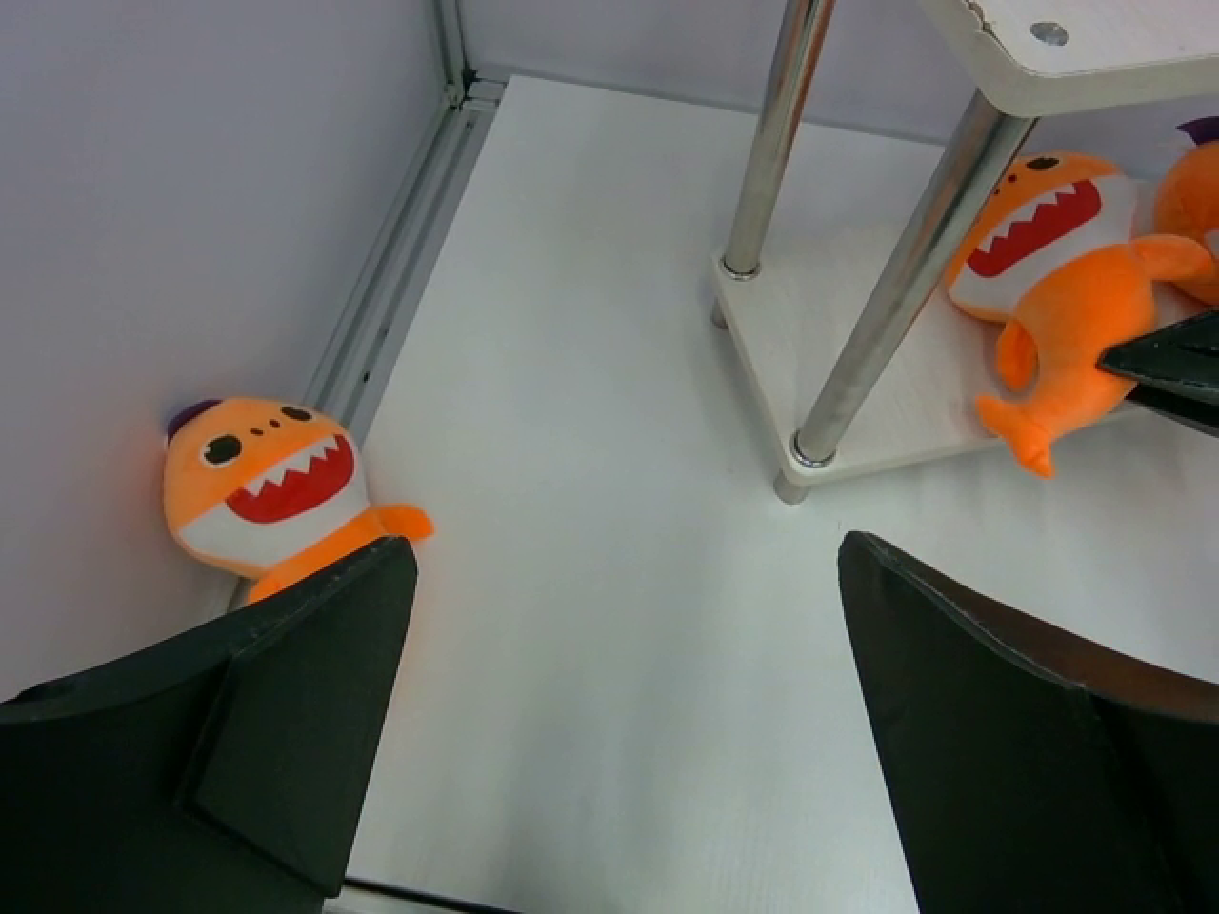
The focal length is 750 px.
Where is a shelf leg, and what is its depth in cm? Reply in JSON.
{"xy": [987, 138], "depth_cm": 26.3}
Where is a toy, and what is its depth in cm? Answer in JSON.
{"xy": [263, 476], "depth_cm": 43.0}
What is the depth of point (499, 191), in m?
0.669
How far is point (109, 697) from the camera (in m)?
0.070
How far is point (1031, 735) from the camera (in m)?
0.078
